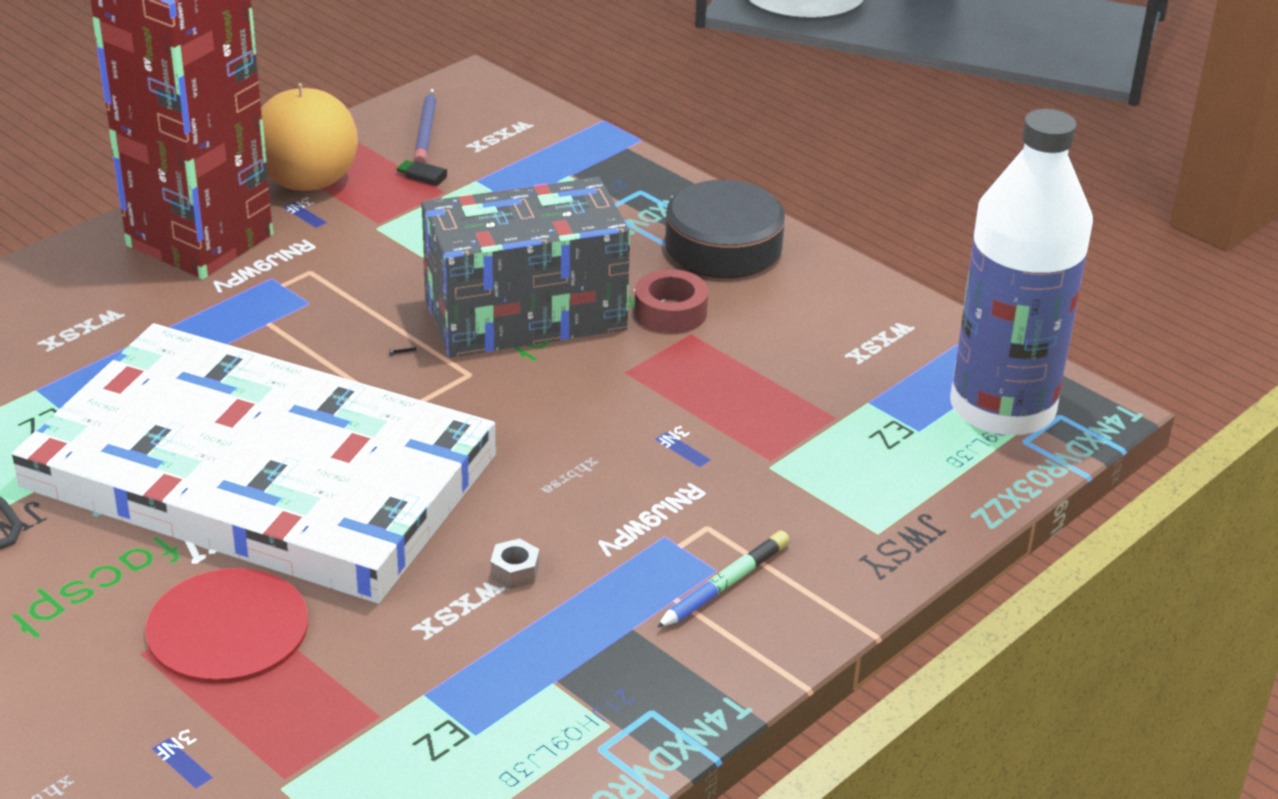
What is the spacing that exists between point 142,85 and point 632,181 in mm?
381

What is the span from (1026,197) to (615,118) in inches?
74.06

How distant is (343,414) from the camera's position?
127.4 centimetres

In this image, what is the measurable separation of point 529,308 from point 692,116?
1758 millimetres

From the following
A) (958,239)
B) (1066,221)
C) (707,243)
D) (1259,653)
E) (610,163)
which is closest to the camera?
(1066,221)

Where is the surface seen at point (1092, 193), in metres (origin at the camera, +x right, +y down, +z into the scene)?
(0.648, -0.294, 2.933)

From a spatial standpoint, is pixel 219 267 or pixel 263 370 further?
pixel 219 267

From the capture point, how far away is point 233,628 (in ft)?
3.783

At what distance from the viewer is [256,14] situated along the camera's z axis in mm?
3307

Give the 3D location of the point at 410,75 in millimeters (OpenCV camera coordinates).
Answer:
(-351, -498, 3158)

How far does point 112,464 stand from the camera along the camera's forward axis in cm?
122.9

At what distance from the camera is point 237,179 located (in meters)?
1.428

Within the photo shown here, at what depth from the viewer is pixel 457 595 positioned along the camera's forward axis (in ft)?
3.890

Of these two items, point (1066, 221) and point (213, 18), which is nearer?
point (1066, 221)

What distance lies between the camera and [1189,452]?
2459 millimetres

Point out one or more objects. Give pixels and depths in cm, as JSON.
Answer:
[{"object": "bottle", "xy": [1023, 285], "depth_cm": 125.1}, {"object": "box", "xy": [260, 459], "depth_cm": 123.6}]

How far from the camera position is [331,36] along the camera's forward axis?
325.3cm

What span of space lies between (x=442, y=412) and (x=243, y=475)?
131mm
